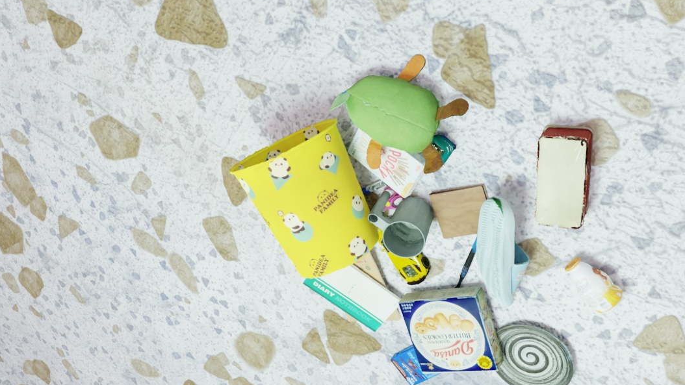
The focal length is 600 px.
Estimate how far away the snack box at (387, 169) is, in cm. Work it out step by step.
Edge pixels: (353, 136), (419, 179)
Actual span ≈ 15.5 cm
Span in the image = √((419 − 353)² + (179 − 136)²) = 79 px
Depth = focal length × actual span / span in the image = 600 × 15.5 / 79 = 117.7 cm
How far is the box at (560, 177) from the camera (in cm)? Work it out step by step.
Edge pixels: (566, 127), (558, 227)
Actual span ≈ 17.3 cm
Span in the image = √((566 − 558)² + (227 − 127)²) = 100 px
Depth = focal length × actual span / span in the image = 600 × 17.3 / 100 = 103.8 cm
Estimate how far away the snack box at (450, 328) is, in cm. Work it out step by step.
Edge pixels: (406, 328), (495, 328)
Actual span ≈ 18.8 cm
Span in the image = 495 − 406 = 89 px
Depth = focal length × actual span / span in the image = 600 × 18.8 / 89 = 126.7 cm
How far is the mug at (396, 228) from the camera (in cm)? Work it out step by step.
Edge pixels: (415, 196), (396, 255)
Actual span ≈ 12.4 cm
Span in the image = √((415 − 396)² + (255 − 196)²) = 62 px
Depth = focal length × actual span / span in the image = 600 × 12.4 / 62 = 120.0 cm
